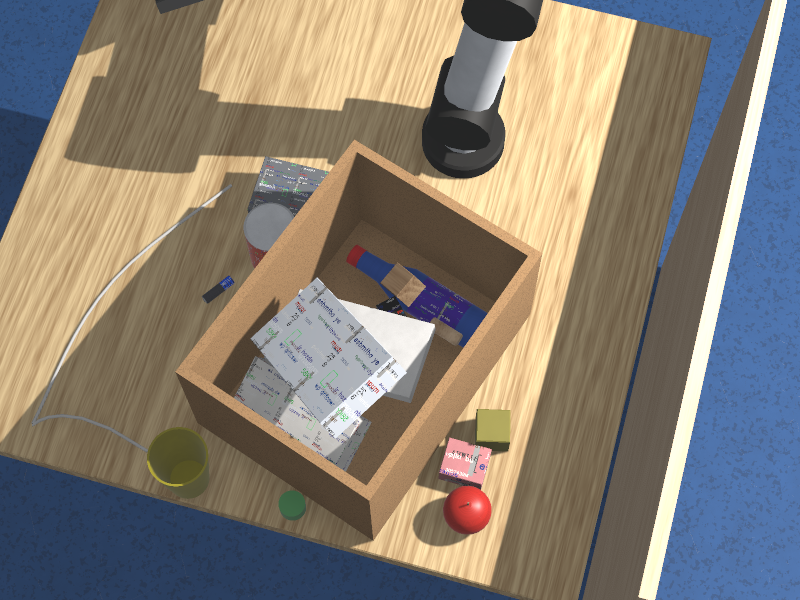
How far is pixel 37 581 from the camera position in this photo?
2.985 meters

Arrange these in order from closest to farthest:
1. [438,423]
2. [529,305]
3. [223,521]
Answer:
1. [438,423]
2. [529,305]
3. [223,521]

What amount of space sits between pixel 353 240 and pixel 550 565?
1.813 feet

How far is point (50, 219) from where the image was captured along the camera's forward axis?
7.478 ft

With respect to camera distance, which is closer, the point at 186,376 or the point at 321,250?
the point at 186,376

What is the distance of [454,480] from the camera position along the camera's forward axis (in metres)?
2.111

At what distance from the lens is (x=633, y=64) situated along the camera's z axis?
7.777ft

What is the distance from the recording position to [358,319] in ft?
6.802

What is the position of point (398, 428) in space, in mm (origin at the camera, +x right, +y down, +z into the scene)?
(-2, 180, 2153)

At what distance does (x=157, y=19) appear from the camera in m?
2.406

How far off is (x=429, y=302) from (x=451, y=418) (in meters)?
0.170

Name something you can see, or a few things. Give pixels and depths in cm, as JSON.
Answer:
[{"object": "box", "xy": [327, 357], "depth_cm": 195.8}, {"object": "block", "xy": [493, 429], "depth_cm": 210.6}]

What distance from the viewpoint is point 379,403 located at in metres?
2.167

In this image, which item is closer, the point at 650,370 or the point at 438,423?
the point at 438,423

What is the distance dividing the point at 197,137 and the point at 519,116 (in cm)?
49.0

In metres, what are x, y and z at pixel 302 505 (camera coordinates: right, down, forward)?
(-0.133, 0.280, 2.092)

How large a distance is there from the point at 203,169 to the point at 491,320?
1.878 feet

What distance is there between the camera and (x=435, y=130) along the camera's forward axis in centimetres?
219.7
